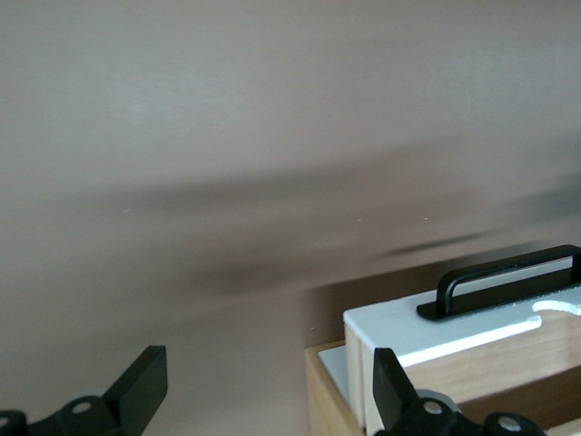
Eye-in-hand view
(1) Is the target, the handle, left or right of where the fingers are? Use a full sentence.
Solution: With the gripper as reference, the handle sits to the right.
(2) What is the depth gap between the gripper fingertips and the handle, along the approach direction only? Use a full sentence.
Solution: Depth-wise, along the approach, the handle lies in front of the fingers by 13.2 centimetres.
